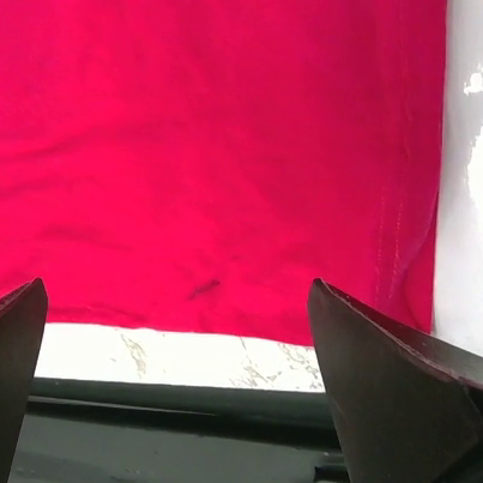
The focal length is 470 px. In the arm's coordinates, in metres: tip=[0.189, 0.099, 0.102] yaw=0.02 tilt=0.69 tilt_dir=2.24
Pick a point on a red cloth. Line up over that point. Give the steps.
Red cloth: at (176, 130)
Where the gripper would land: (264, 213)
Gap right in the image ≈ -0.047 m
Gap up in the image ≈ 0.039 m
Image right, in the arm's axes = (cos(yaw), sin(yaw)) = (cos(0.02), sin(0.02)) = (1.000, 0.020)
Image up, in the arm's axes = (-sin(yaw), cos(yaw)) = (-0.020, 1.000)
Move = gap right · image right + gap up · image up = -0.047 · (1.000, 0.020) + 0.039 · (-0.020, 1.000) = (-0.048, 0.038) m
Target = tip + move = (0.189, 0.099) + (-0.048, 0.038) = (0.141, 0.137) m
Distance to move = √((-0.048)² + 0.038²) = 0.061 m
Lined up to begin with (within 0.02 m)? 0.061 ≥ 0.02, so no
